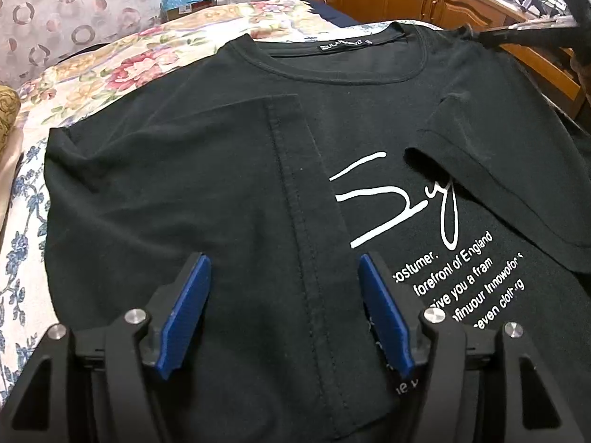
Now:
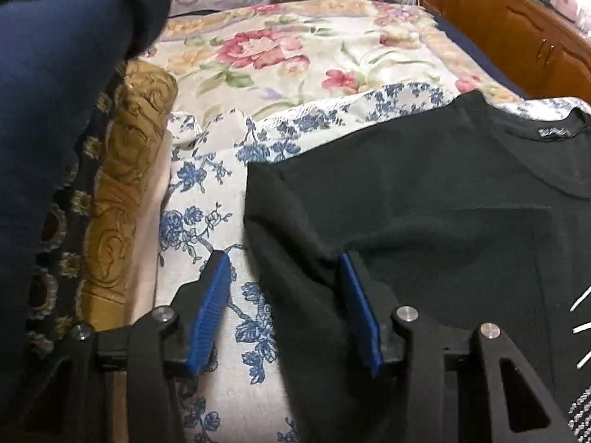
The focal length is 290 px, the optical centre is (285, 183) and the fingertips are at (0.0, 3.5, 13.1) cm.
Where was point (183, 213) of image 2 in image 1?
[25, 175]
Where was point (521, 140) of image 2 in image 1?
[296, 58]
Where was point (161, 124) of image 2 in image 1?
[6, 119]
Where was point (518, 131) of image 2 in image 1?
[292, 53]
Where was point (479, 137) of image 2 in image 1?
[239, 68]
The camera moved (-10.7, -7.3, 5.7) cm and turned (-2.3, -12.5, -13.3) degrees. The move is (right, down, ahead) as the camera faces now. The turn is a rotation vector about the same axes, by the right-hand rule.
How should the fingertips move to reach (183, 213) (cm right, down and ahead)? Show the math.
Same point in image 1: (25, 175)
Lens distortion: too large to triangulate
Depth by eye: about 14.8 cm
Right of the camera: about -5.5 cm
Down from the camera: about 1.6 cm
From the fingertips = (right, down, depth) - fingertips = (-5.5, 1.6, 14.8) - (0.0, 3.5, 13.1) = (-5.5, -1.9, 1.7) cm
Is that point where the fingertips would close? no
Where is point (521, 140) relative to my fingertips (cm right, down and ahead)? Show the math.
Same point in image 1: (296, 58)
Lens distortion: too large to triangulate
Depth by eye: about 15.7 cm
Right of the camera: about 17.2 cm
Down from the camera: about -3.1 cm
From the fingertips = (right, down, depth) - fingertips = (17.2, -3.1, 15.7) - (0.0, 3.5, 13.1) = (17.2, -6.6, 2.6) cm
Is that point where the fingertips would close? no
